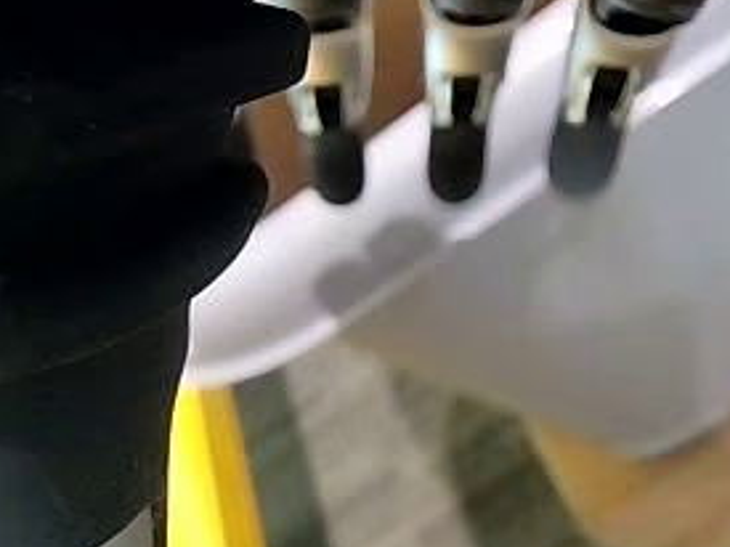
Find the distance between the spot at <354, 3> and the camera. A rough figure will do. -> 128 millimetres.
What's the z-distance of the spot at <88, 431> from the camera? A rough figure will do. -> 72 millimetres.
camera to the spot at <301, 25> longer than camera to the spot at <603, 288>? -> Nope.
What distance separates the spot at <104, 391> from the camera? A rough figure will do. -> 71 millimetres.
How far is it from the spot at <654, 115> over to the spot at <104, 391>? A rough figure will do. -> 192 millimetres.
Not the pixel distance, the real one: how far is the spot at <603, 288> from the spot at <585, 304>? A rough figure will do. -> 9 millimetres.
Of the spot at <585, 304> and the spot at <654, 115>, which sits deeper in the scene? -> The spot at <585, 304>.
